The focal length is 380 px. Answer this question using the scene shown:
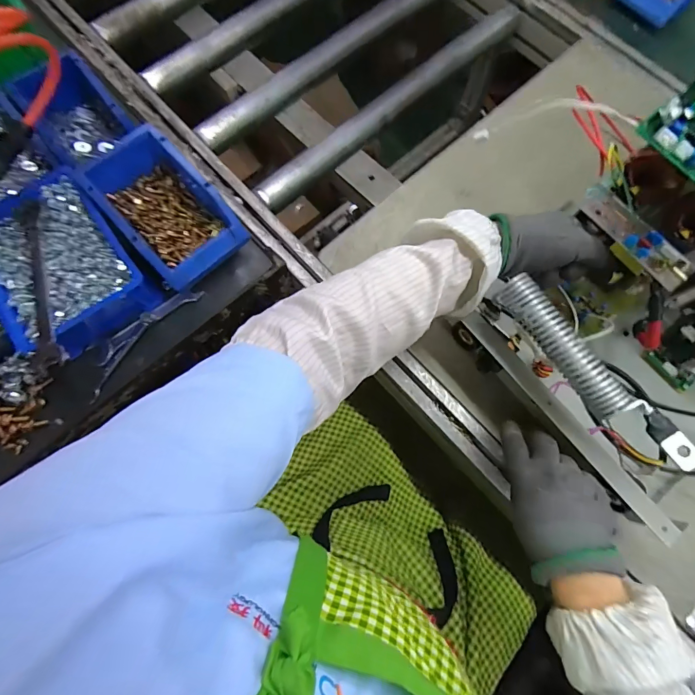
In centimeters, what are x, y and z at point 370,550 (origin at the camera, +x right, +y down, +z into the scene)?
(2.7, 23.9, 44.5)

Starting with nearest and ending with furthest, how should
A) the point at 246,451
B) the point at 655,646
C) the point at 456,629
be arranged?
the point at 246,451 < the point at 655,646 < the point at 456,629

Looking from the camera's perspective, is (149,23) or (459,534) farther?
(149,23)

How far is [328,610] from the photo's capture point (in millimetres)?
225

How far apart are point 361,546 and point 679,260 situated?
17.44 inches

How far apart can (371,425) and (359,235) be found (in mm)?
285

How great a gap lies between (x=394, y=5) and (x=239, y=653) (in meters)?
0.89

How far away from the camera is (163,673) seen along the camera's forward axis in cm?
13.4

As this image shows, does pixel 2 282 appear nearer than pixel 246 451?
No

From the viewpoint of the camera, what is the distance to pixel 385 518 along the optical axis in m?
0.56

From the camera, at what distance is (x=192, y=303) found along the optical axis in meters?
0.48

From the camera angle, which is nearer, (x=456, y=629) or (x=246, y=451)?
(x=246, y=451)

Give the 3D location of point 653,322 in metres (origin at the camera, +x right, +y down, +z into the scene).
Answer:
(0.309, -0.025, 0.381)

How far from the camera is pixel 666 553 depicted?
16.62 inches

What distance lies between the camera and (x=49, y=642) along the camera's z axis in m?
0.12

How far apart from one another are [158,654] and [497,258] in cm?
33.2

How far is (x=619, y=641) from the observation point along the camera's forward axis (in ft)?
0.89

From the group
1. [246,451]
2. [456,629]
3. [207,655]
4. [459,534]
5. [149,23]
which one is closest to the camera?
[207,655]

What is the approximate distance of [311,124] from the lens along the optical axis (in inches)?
33.53

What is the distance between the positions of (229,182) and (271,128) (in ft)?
2.06

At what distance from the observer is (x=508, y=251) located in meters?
0.35

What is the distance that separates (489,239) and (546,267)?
0.09 m

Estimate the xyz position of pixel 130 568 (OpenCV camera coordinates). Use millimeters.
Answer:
(-81, 82, 140)
